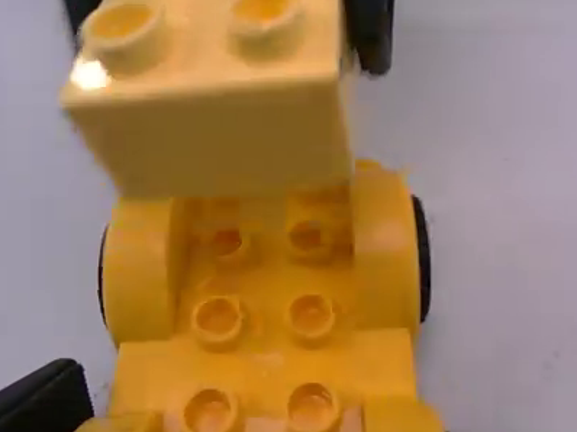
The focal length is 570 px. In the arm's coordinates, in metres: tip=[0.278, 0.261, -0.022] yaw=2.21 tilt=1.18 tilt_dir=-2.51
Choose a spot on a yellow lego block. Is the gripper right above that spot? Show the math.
Yellow lego block: at (202, 90)
Spot straight below the gripper: (361, 389)
Offset right in the picture ~ -0.017 m
Offset up in the picture ~ 0.012 m
Picture right, in the arm's axes = (cos(yaw), sin(yaw)) = (cos(2.21), sin(2.21)) = (-0.597, 0.803)
Picture up, in the arm's axes = (-sin(yaw), cos(yaw)) = (-0.803, -0.597)
Move = offset right * picture right + offset up * picture up = -0.017 * (-0.597, 0.803) + 0.012 * (-0.803, -0.597) = (0.001, -0.021) m
Goal = tip + move = (0.278, 0.261) + (0.001, -0.021) = (0.279, 0.240) m
Distance to move = sqrt(0.001**2 + (-0.021)**2) = 0.021 m
Lined up (within 0.02 m)? 0.021 >= 0.02, so no
